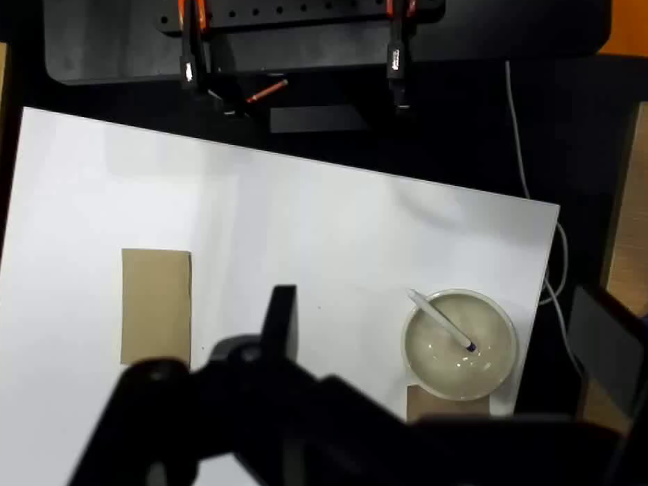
(1) Say whether the spot at pixel 278,211 is located less than 1.5 metres from the camera that shot this.
Solution: Yep
(2) Where in the image do you see a separate brown sheet, and how far from the camera (in meters)?
Solution: 157,307, 0.705 metres
(3) Tell me the distance from the viewpoint to the white counter at 305,216.
Solution: 0.669 metres
(4) need distance the marker at 441,320 to the spot at pixel 323,361
Solution: 0.168 metres
